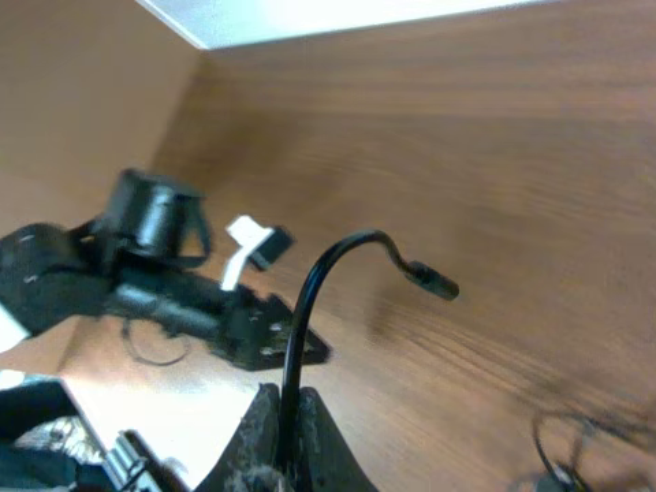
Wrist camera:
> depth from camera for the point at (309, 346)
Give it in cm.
38.8 cm.
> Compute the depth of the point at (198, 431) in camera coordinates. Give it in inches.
24.1 in.
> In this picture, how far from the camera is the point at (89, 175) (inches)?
35.4 in.
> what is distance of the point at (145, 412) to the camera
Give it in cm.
69.7 cm.
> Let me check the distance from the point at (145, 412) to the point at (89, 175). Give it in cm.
50.9 cm.
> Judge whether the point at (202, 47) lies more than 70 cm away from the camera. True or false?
True.
